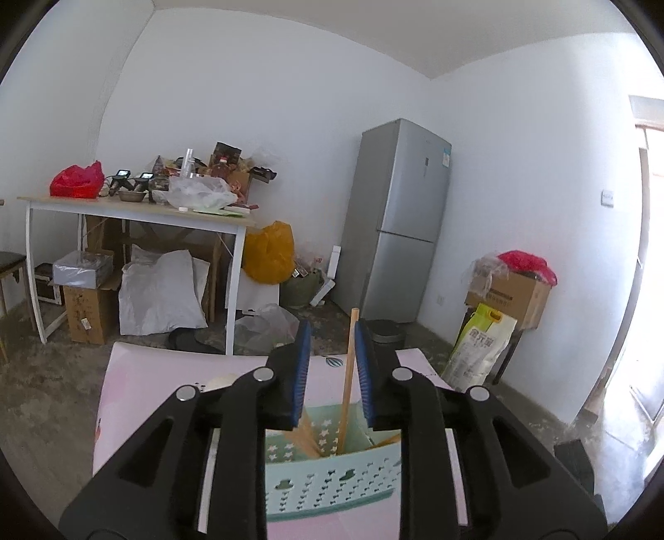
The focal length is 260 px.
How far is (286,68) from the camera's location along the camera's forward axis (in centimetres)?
178.0

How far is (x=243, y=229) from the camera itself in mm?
836

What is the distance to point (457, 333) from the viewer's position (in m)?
1.79

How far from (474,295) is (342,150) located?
5.388ft

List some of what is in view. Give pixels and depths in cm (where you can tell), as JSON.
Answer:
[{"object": "grey fridge", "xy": [398, 219], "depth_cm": 183.6}, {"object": "holder", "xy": [332, 482], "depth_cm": 16.7}, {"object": "cluttered white side table", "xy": [137, 212], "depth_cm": 66.5}, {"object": "chopstick", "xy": [347, 374]}]

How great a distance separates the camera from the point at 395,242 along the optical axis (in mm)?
1874

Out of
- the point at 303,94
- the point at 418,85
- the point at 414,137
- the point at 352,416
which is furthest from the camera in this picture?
the point at 418,85

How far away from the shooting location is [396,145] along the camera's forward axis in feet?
5.56

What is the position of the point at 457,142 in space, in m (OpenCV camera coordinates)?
(1.115, -1.099, 1.917)

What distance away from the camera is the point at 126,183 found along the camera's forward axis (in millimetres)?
1005

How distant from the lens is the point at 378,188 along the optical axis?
1.87 metres

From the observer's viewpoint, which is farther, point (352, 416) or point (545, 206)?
point (545, 206)

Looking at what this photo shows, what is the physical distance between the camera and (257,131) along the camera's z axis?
1850 mm

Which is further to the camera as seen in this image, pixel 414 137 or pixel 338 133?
pixel 338 133

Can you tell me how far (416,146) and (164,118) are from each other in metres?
2.08

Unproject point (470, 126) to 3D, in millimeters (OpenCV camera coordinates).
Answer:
(1200, -1207, 1772)

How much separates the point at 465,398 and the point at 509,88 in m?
2.42

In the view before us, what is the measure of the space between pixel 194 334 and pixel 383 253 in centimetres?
138.8
